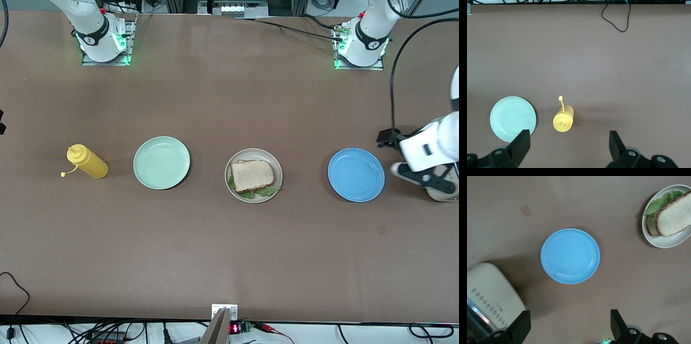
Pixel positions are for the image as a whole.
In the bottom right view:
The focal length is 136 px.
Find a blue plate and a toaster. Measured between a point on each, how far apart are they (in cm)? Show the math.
Blue plate: at (570, 255), depth ≈ 47.4 cm
Toaster: at (491, 294), depth ≈ 37.8 cm
Offset in the image plane ≈ 24.5 cm
Depth offset = 47.4 − 37.8 = 9.6 cm
Total distance = √(offset in the image plane² + depth offset²) = √(24.5² + 9.6²) = 26.3 cm
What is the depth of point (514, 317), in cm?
42.7
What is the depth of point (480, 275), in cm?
38.2
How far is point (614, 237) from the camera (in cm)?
47.3
